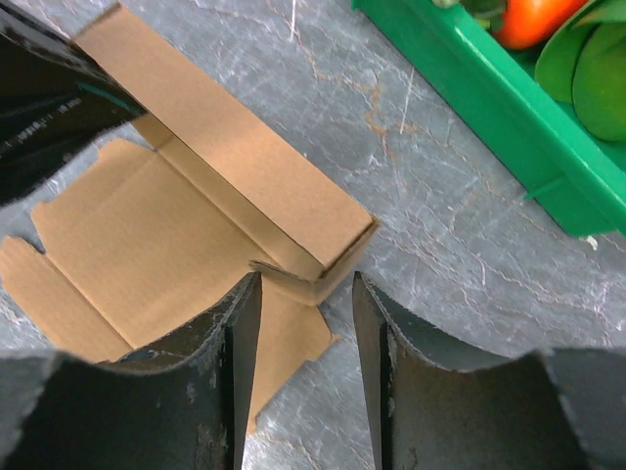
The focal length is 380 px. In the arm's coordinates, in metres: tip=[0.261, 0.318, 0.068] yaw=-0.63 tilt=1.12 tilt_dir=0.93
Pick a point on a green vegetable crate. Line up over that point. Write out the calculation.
Green vegetable crate: pixel (568, 170)
Going straight down, the gripper lands at: (305, 282)
Offset right in the picture: about 0.113 m
Offset up in the picture: about 0.045 m
Picture right, in the arm's axes = (cos(yaw), sin(yaw)) = (cos(-0.63), sin(-0.63)) = (0.808, -0.589)
Picture up, in the arm's axes = (-sin(yaw), cos(yaw)) = (0.589, 0.808)
Move = offset right * picture right + offset up * picture up = 0.113 * (0.808, -0.589) + 0.045 * (0.589, 0.808) = (0.118, -0.030) m
New position = tip + move = (0.261, 0.318) + (0.118, -0.030) = (0.379, 0.288) m
Distance to move = sqrt(0.118^2 + (-0.030)^2) = 0.122 m
Lined up to begin with (within 0.02 m)? 0.122 >= 0.02, so no
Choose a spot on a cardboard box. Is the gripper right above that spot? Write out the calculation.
Cardboard box: pixel (155, 232)
Going straight down, the gripper lands at: (305, 282)
Offset right in the picture: about -0.081 m
Offset up in the picture: about 0.034 m
Picture right, in the arm's axes = (cos(yaw), sin(yaw)) = (cos(-0.63), sin(-0.63)) = (0.808, -0.589)
Picture up, in the arm's axes = (-sin(yaw), cos(yaw)) = (0.589, 0.808)
Move = offset right * picture right + offset up * picture up = -0.081 * (0.808, -0.589) + 0.034 * (0.589, 0.808) = (-0.045, 0.075) m
New position = tip + move = (0.261, 0.318) + (-0.045, 0.075) = (0.216, 0.393) m
Distance to move = sqrt((-0.045)^2 + 0.075^2) = 0.087 m
Lined up (within 0.02 m)? 0.087 >= 0.02, so no
